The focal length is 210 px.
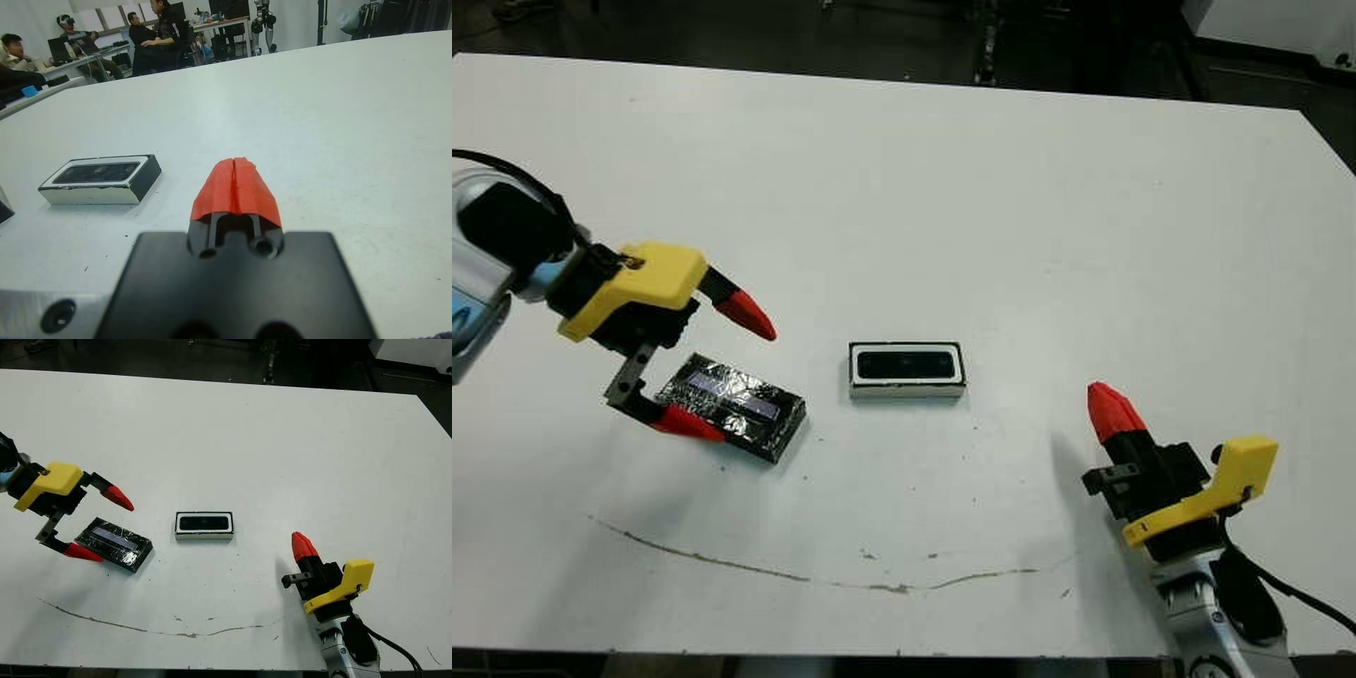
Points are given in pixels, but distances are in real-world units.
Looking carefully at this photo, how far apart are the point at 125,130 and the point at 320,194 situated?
31.2 centimetres

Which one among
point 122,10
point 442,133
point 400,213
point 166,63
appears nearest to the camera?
point 400,213

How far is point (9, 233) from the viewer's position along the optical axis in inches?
7.19

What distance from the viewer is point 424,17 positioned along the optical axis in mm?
1200

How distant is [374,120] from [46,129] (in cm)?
58.0

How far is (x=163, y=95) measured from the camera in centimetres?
47.8

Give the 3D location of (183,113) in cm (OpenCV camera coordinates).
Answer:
(-8.3, -11.6, 35.1)

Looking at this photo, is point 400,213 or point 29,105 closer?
point 400,213

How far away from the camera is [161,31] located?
2018 mm

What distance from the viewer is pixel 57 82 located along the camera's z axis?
3.005 feet

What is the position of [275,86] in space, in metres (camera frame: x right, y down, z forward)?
(0.076, -0.170, 0.375)

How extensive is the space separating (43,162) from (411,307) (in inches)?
16.32

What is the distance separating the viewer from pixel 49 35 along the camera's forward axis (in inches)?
92.85

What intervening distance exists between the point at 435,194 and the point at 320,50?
0.554 m

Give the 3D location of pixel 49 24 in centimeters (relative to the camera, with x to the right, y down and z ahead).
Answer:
(-213.3, -184.8, 235.2)

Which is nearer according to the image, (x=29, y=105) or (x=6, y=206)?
(x=6, y=206)

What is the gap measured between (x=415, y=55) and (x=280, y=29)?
2777mm

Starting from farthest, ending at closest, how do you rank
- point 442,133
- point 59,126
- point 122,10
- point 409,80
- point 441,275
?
point 122,10 > point 59,126 > point 409,80 > point 442,133 > point 441,275

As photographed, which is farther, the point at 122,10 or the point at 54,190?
the point at 122,10

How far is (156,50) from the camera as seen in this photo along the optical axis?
1.953 m

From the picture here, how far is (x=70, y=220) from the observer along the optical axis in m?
0.181

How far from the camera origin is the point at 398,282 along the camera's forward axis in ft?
0.328

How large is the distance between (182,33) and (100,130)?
2.108m
